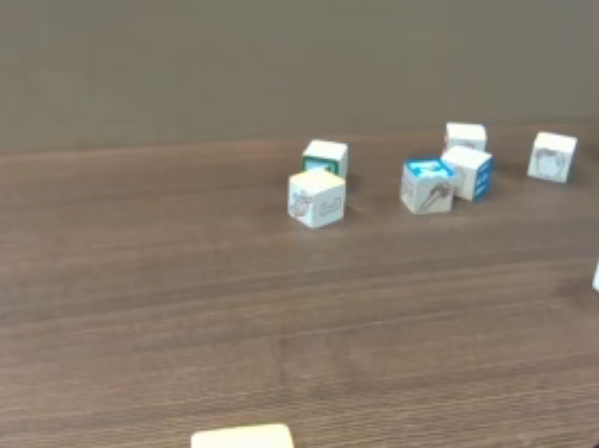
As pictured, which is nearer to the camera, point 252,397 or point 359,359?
point 252,397

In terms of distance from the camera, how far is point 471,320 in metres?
0.409

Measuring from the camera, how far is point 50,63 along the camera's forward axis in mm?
570

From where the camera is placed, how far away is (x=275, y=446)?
0.203 metres

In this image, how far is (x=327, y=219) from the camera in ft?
1.650

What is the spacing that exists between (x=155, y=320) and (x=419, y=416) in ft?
0.520

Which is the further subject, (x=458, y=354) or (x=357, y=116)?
(x=357, y=116)

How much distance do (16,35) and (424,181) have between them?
13.57 inches

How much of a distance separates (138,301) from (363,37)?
0.326 m

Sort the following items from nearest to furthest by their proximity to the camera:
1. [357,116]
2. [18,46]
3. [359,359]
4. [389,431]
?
[389,431]
[359,359]
[18,46]
[357,116]

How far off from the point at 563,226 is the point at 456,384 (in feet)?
0.664

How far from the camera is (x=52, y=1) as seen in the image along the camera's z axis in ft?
1.792

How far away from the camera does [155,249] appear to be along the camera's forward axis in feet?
1.542

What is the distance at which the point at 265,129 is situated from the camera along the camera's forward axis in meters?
0.639

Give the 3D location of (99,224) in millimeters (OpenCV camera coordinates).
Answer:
(-144, 0, 498)

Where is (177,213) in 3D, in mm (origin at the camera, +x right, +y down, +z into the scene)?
(-91, -8, 516)

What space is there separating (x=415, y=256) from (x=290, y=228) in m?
0.091

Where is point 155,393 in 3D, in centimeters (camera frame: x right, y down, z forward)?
(-7.3, 8.6, 35.0)

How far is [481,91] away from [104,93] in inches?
13.65

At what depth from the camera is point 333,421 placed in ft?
1.106

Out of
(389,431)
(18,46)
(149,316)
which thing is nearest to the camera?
(389,431)

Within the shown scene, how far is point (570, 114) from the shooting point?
696 mm

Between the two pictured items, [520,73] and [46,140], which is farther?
[520,73]
